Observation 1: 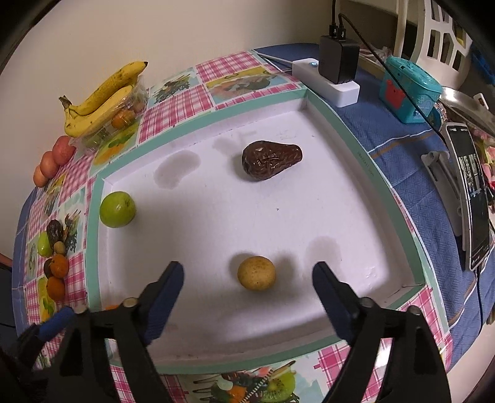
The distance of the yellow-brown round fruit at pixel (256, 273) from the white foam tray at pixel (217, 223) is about 6 centimetres.
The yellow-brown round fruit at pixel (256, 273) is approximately 3 centimetres in width.
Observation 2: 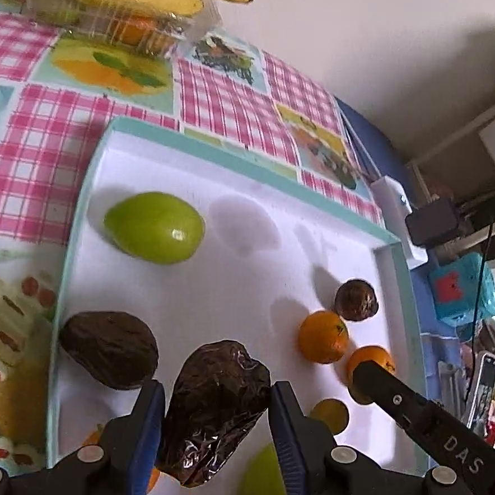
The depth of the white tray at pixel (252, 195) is 25 centimetres.
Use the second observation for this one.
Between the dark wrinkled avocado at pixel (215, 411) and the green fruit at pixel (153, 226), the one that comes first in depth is the dark wrinkled avocado.
